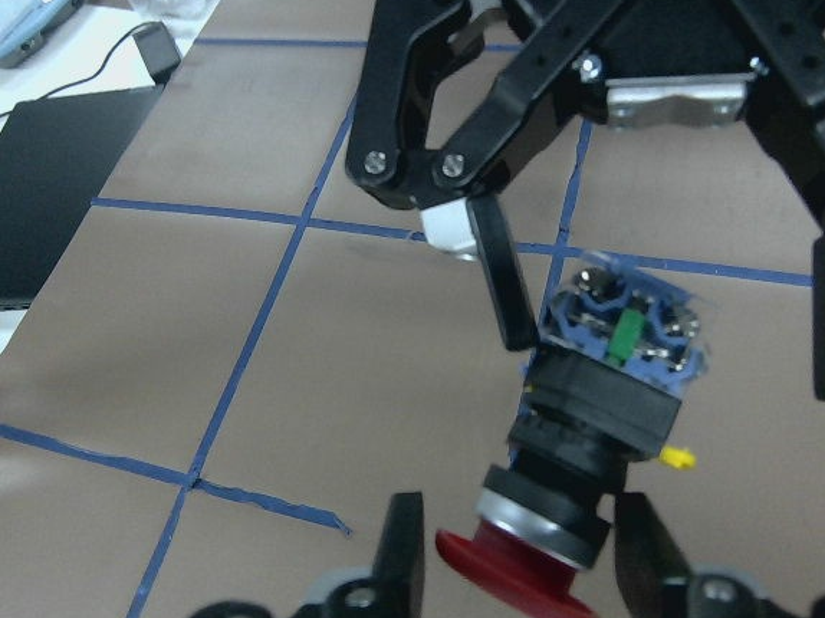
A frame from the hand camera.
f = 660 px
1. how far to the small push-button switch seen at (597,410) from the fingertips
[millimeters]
39 mm
